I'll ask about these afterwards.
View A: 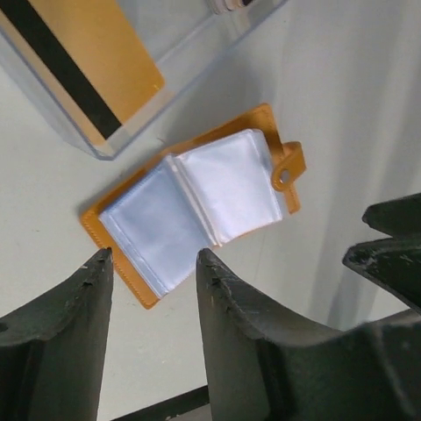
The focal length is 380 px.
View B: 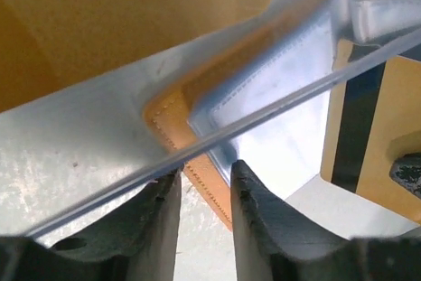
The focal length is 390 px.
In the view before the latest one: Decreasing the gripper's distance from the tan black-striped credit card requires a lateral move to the left.
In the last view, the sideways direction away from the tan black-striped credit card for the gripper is left.
